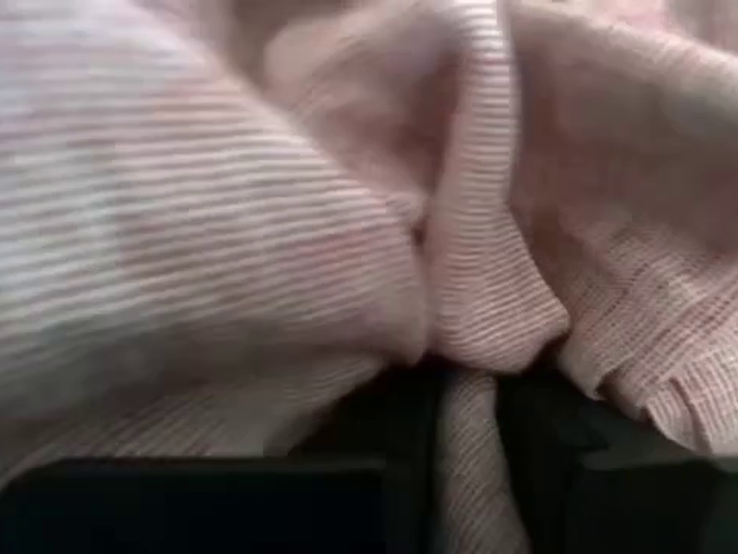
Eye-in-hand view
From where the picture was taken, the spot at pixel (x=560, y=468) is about 0.063 m away.
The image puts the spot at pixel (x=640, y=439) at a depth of 0.060 m.
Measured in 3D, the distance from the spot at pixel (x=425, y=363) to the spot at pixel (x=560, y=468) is 0.028 m.
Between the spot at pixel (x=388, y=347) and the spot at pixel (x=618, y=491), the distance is 0.035 m.
